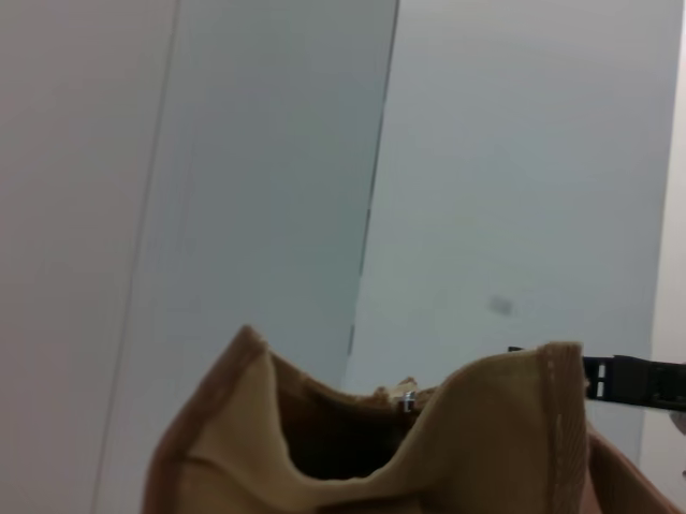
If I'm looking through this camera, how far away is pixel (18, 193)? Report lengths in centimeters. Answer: 44.6
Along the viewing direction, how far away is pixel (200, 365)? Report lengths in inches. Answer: 24.3
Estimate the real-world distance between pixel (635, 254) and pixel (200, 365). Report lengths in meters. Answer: 0.553
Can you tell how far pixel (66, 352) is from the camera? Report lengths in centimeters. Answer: 48.8
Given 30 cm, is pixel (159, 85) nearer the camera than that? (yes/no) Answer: no
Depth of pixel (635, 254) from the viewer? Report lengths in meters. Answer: 0.830
